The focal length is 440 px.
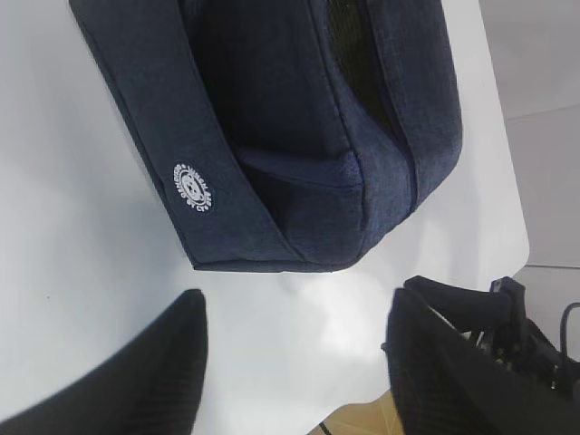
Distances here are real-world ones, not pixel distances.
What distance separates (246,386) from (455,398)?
0.970 feet

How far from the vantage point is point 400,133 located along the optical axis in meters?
0.231

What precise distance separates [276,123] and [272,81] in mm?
19

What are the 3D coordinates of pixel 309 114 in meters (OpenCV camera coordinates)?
(0.008, -0.036, 0.183)

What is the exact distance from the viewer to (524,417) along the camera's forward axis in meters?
0.065

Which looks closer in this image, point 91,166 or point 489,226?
point 91,166

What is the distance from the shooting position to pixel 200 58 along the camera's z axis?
8.65 inches

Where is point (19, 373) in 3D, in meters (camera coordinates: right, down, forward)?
(-0.150, 0.094, 0.248)

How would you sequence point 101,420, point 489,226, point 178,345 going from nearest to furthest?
1. point 101,420
2. point 178,345
3. point 489,226

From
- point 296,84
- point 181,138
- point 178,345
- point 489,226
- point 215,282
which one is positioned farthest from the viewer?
point 489,226

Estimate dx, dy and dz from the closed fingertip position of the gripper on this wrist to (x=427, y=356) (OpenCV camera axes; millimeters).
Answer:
(25, -1, -31)

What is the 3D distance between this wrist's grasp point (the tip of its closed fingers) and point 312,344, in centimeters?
28.3

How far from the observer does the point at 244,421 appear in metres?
0.342

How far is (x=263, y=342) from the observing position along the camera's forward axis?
0.355 meters

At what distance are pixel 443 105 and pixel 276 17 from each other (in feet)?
0.381

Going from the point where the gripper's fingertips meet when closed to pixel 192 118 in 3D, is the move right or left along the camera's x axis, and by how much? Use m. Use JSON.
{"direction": "left", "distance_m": 0.051}

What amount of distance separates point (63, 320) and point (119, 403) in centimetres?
22.5

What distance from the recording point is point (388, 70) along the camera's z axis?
0.778ft

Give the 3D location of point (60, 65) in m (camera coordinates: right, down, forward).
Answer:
(-0.135, -0.081, 0.265)

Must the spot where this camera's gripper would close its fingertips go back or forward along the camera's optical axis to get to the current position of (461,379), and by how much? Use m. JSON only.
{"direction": "back", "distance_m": 0.044}

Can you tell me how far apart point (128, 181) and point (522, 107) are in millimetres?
726

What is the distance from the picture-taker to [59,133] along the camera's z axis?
0.864ft

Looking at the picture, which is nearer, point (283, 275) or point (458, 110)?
point (458, 110)

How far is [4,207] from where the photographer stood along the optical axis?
0.804ft

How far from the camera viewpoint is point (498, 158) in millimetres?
620

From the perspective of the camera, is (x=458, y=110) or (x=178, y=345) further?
(x=458, y=110)

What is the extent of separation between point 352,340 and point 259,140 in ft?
0.889
